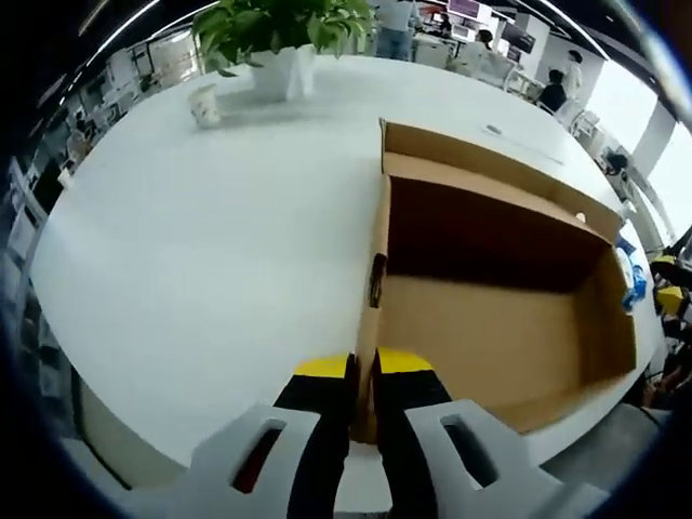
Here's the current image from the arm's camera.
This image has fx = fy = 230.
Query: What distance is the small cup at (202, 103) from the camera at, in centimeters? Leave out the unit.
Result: 30.3
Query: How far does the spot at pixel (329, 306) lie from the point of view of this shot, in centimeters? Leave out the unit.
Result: 18.8
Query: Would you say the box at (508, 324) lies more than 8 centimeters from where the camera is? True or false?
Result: True
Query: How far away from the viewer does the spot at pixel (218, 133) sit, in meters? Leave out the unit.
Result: 0.336
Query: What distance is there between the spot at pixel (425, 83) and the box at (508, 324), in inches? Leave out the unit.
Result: 26.6
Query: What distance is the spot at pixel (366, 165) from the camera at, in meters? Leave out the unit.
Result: 0.286
